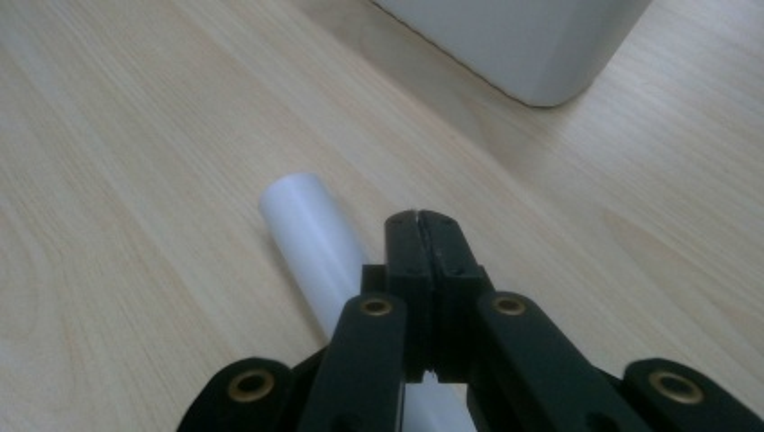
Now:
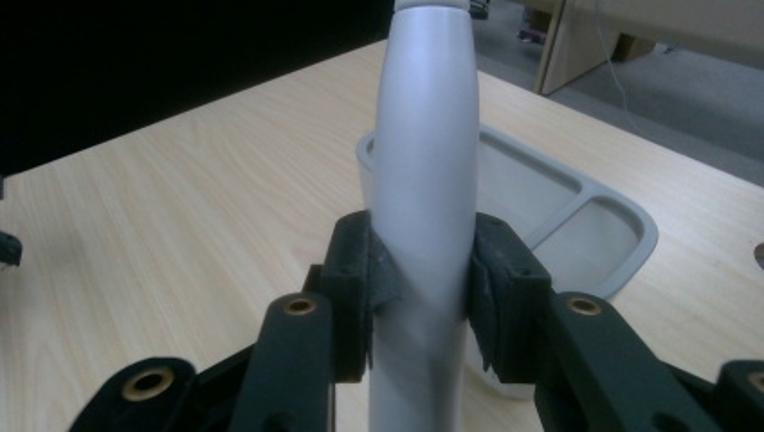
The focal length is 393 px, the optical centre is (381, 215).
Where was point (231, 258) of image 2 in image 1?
out of view
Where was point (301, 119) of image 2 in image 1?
out of view
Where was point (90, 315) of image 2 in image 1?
out of view
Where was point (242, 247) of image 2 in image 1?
out of view
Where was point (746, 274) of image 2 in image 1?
out of view
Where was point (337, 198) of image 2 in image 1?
out of view
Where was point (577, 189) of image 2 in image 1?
out of view
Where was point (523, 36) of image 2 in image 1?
out of view
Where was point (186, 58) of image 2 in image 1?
out of view
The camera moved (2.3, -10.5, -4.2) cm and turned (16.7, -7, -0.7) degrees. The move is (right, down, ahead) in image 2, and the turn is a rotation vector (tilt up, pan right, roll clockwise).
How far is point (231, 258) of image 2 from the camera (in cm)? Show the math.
Same point in image 1: out of view, so can't triangulate
Estimated depth: about 31.6 cm
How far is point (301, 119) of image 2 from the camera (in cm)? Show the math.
Same point in image 1: out of view, so can't triangulate
Estimated depth: about 46.0 cm
